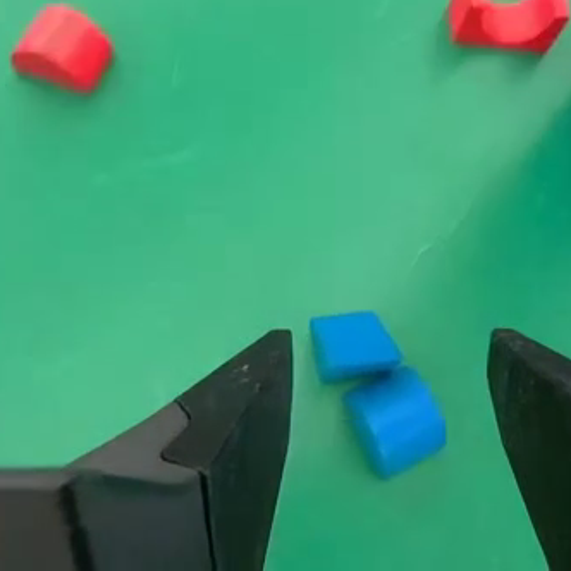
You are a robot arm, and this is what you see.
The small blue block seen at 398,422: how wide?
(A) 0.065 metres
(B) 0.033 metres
B
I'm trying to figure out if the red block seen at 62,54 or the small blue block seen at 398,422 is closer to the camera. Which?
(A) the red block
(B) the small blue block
B
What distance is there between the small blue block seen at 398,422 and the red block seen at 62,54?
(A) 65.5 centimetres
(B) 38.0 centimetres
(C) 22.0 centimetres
C
